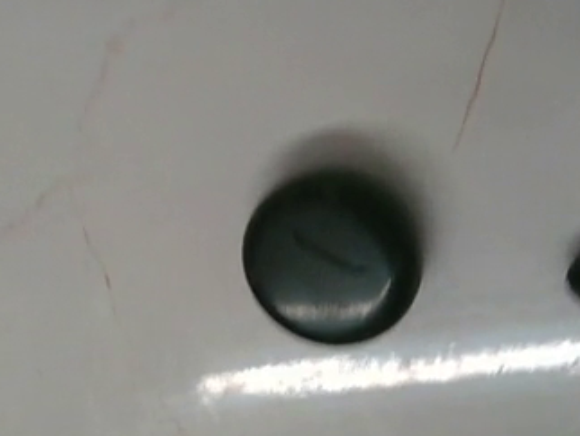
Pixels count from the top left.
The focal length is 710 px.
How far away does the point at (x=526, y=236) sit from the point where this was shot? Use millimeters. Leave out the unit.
185
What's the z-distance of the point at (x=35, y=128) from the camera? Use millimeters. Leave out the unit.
226
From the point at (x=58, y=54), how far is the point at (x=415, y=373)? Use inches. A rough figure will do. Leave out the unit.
6
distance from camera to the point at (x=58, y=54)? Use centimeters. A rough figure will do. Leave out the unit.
22
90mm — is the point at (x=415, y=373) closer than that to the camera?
no
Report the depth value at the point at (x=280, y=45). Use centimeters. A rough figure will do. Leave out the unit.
19
